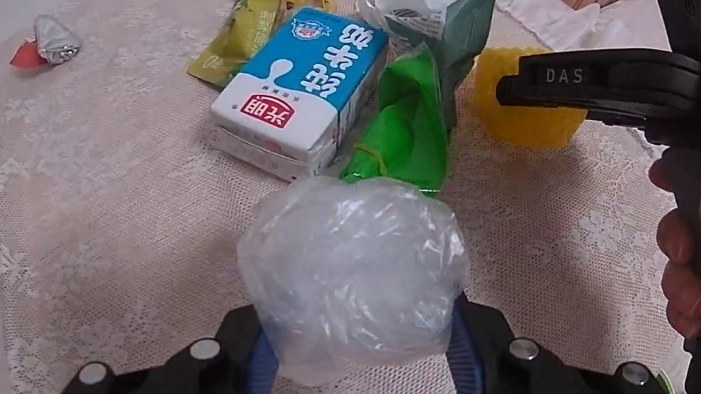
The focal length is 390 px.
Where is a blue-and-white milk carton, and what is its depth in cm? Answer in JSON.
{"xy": [301, 92], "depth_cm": 19.6}
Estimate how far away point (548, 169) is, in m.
0.235
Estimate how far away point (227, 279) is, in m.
0.187
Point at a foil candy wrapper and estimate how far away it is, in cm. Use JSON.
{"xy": [50, 48], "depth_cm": 22.8}
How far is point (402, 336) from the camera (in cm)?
8.6
